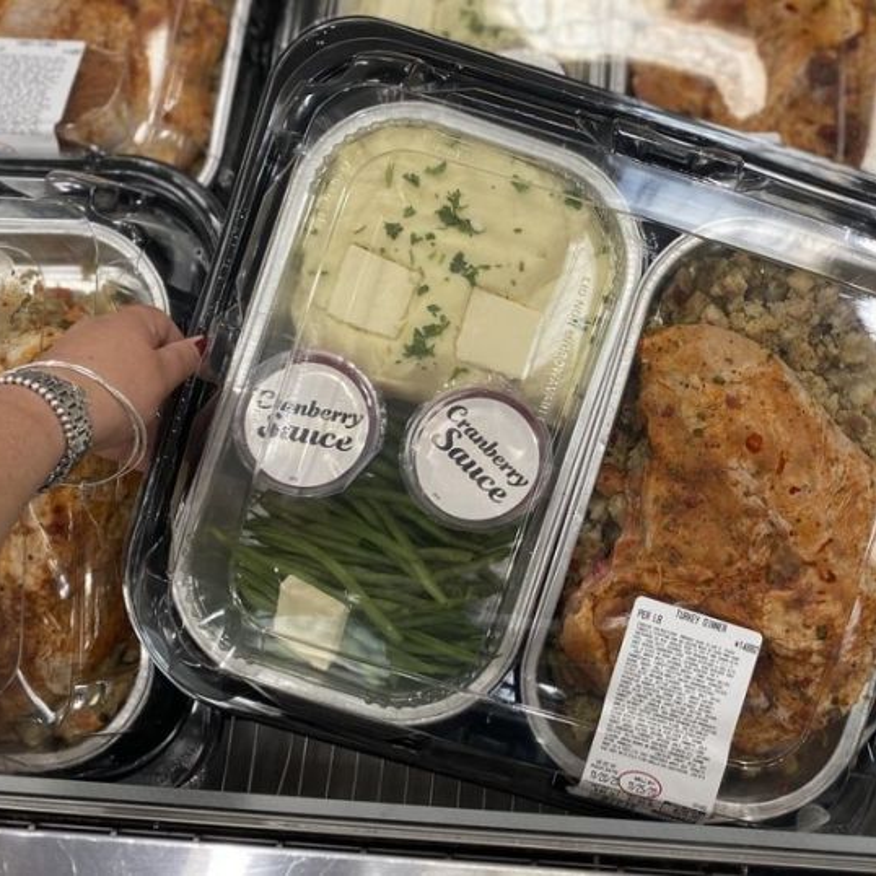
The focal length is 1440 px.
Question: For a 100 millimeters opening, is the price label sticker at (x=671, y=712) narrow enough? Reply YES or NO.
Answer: YES

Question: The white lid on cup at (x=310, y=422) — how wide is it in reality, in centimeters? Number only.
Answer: 7.2

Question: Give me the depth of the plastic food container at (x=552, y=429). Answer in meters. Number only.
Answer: 0.723

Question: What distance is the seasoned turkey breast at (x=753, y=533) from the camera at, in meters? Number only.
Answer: 0.698

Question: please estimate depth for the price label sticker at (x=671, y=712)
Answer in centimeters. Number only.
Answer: 69.2

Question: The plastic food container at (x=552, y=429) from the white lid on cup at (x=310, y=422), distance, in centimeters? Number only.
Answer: 12.1

